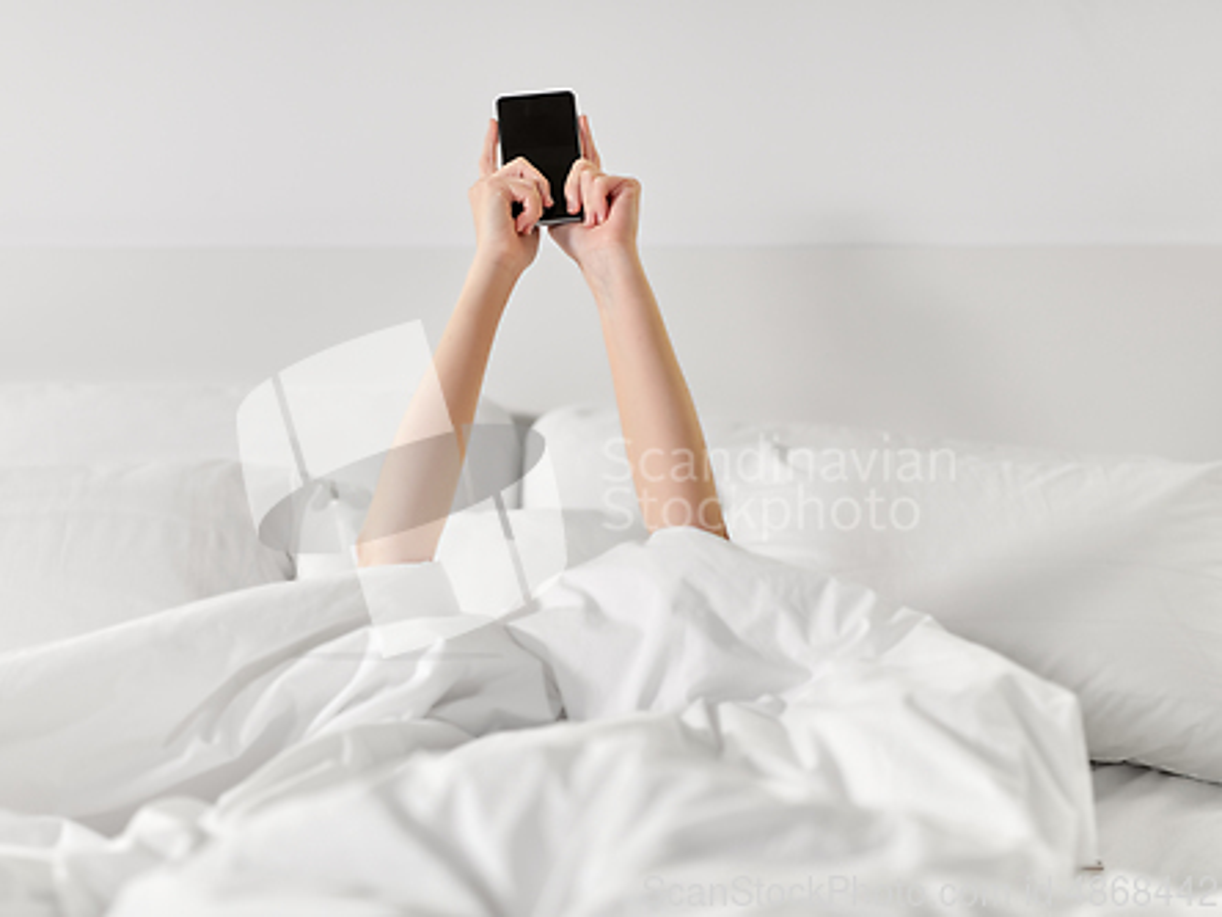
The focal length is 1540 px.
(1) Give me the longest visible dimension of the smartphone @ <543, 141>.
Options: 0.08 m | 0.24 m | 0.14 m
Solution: 0.14 m
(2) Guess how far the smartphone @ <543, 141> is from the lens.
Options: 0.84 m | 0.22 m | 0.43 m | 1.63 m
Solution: 1.63 m
